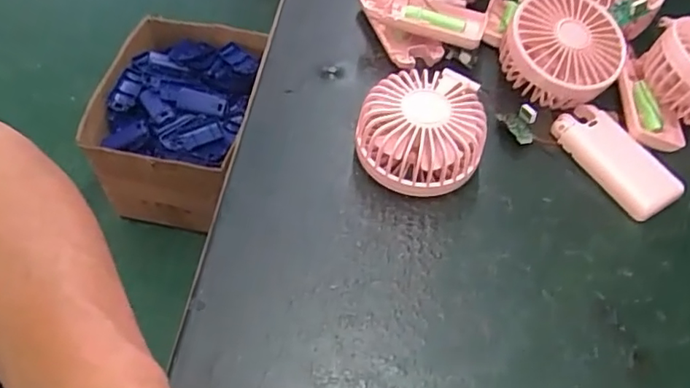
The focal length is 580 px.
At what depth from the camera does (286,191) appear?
1.304 feet

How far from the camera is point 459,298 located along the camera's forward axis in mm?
357

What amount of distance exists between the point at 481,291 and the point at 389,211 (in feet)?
0.262

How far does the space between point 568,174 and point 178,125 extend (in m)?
0.826

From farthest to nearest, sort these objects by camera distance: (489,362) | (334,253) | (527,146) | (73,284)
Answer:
1. (527,146)
2. (334,253)
3. (489,362)
4. (73,284)

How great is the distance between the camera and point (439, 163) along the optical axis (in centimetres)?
37.7

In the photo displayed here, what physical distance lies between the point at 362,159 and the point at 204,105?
774 mm

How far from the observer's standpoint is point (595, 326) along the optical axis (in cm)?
35.3

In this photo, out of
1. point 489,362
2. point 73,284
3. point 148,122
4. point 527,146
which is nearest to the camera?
point 73,284

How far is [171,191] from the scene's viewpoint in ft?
3.478

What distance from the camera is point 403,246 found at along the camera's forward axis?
0.377 metres

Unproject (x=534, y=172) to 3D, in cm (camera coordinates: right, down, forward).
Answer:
(13.8, -1.6, 42.1)

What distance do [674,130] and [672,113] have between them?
0.043 ft

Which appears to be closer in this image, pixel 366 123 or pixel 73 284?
pixel 73 284

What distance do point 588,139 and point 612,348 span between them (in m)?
0.152

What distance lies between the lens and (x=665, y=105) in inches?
17.14

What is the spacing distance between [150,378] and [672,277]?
32.5 cm

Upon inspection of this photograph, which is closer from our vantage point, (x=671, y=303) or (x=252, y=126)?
(x=671, y=303)

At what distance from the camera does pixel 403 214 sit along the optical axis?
1.288ft

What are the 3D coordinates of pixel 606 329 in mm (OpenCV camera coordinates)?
(159, 83, 353)

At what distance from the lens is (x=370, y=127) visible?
39.2 centimetres

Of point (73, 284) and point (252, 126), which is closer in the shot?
point (73, 284)

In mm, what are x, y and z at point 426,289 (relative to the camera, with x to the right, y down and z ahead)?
(51, 60, 362)
